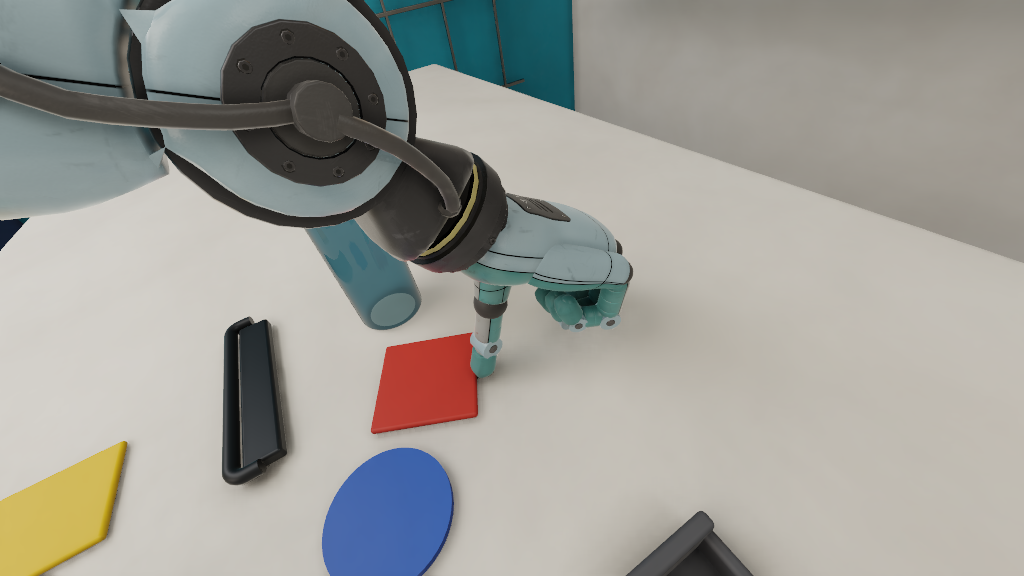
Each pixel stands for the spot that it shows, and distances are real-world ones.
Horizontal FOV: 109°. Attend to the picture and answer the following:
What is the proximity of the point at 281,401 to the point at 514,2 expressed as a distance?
5.898 feet

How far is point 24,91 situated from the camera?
2.98 inches

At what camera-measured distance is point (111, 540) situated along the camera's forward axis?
0.275 m

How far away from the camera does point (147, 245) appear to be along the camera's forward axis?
613mm

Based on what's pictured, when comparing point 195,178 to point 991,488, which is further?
point 991,488

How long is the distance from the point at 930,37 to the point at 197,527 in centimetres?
150.3

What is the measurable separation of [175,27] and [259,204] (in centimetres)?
4.5

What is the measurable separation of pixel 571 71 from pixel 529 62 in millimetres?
259

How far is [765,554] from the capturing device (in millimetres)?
216

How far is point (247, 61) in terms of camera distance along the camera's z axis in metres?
0.095

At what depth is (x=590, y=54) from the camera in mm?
1729

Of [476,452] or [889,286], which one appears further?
[889,286]

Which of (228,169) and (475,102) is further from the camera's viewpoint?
(475,102)

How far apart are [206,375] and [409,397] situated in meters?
0.234

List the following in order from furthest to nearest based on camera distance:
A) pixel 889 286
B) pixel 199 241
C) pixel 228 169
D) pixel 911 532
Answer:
pixel 199 241 > pixel 889 286 > pixel 911 532 > pixel 228 169

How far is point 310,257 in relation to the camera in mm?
516

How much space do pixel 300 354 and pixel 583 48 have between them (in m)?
1.899

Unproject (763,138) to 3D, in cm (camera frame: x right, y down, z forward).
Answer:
(84.1, -50.0, 124.2)

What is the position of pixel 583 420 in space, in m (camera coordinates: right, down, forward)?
(0.056, 0.104, 0.290)

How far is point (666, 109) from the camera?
1.512 metres

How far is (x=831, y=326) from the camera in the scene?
12.56 inches

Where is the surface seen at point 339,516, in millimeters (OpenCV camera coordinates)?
(-120, 159, 259)

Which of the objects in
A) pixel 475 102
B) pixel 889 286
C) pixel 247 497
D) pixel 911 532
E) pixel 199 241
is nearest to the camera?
pixel 911 532
